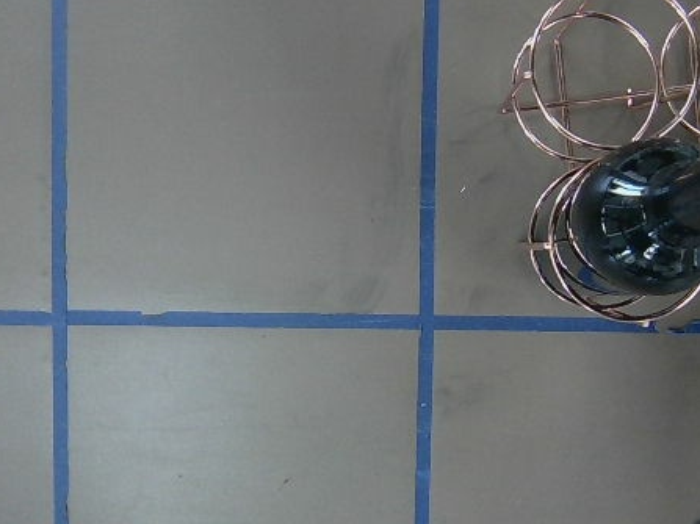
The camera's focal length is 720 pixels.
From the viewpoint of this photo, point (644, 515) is 474 mm away.
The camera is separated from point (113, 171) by 495 mm.
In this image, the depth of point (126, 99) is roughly 492 mm.
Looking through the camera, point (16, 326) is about 506 mm away.
